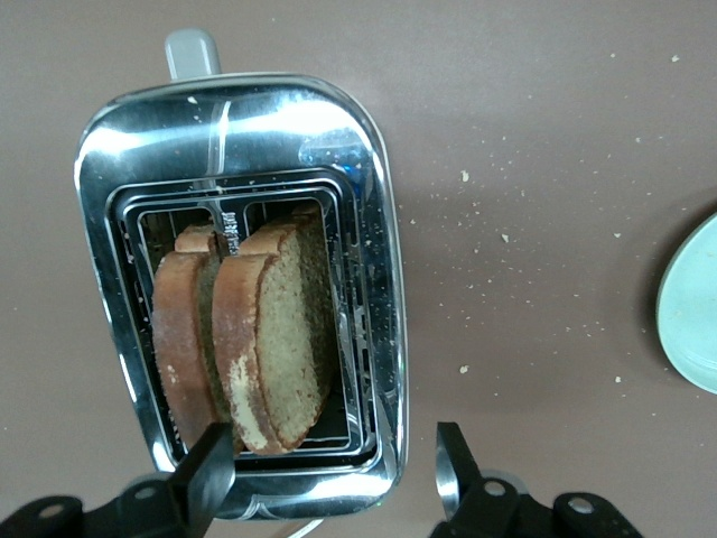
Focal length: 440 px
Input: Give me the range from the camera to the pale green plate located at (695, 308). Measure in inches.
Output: Approximately 15.4 inches
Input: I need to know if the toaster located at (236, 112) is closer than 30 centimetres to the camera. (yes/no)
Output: Yes
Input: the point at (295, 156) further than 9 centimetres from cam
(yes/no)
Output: Yes
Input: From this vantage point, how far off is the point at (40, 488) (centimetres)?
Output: Approximately 49.2 centimetres
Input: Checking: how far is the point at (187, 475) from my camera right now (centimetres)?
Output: Approximately 11.9 centimetres
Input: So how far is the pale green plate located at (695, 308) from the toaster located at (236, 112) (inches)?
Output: Approximately 16.7 inches
